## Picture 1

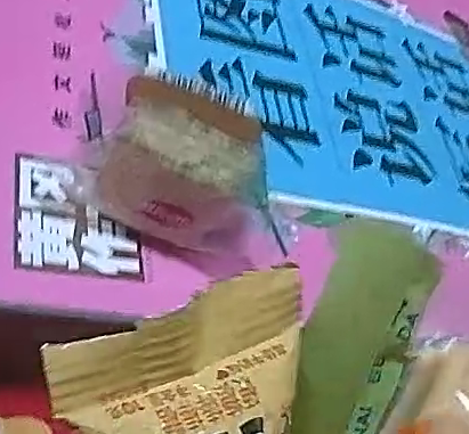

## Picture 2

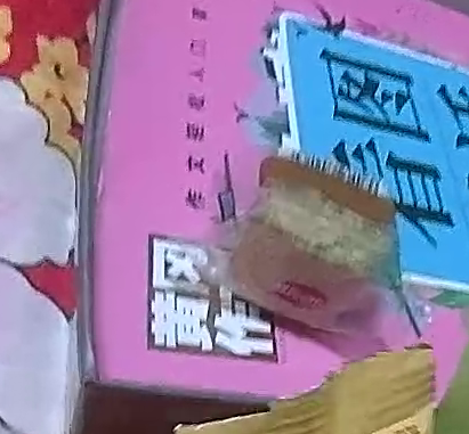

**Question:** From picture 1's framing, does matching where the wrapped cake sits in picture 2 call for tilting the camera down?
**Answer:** no

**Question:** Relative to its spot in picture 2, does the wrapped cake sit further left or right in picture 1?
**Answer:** left

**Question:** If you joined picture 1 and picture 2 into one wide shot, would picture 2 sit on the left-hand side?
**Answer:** yes

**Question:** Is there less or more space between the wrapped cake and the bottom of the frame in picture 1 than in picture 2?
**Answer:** more

